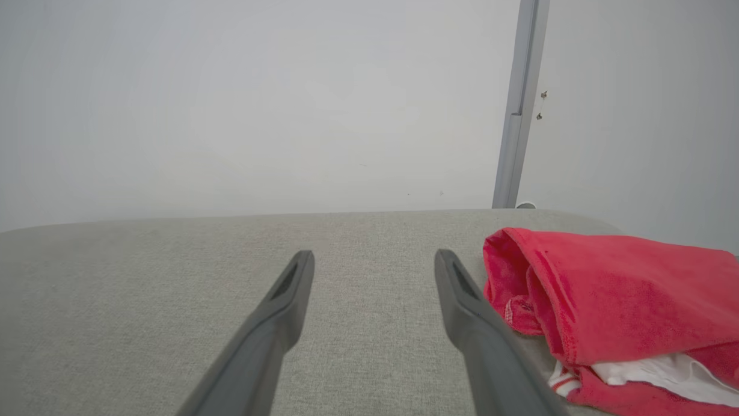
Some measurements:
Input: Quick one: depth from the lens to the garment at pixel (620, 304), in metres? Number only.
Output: 0.19
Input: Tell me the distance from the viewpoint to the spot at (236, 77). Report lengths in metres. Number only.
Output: 0.49
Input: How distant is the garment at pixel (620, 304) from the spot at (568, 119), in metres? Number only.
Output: 0.46
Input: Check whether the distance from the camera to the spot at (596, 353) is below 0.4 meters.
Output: yes
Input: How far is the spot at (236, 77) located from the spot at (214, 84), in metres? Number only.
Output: 0.04
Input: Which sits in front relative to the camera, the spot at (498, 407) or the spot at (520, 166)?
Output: spot at (498, 407)
